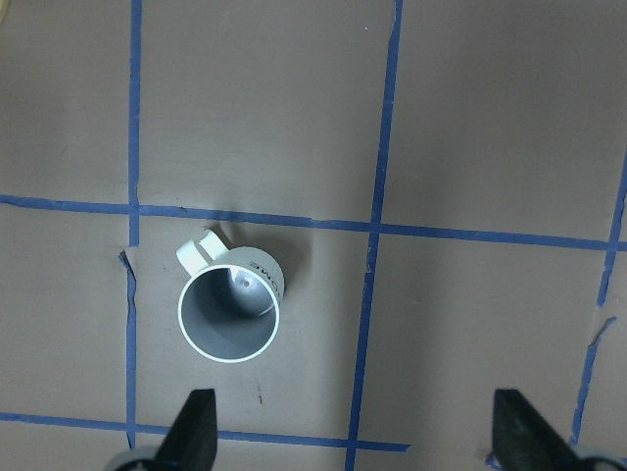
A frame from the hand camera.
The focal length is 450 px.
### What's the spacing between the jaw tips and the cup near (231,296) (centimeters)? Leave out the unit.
32.0

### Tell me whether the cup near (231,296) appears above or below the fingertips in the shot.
above

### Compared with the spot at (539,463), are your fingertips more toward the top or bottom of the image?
top

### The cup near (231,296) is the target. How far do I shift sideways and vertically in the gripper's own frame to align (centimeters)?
left 10.1, down 3.8

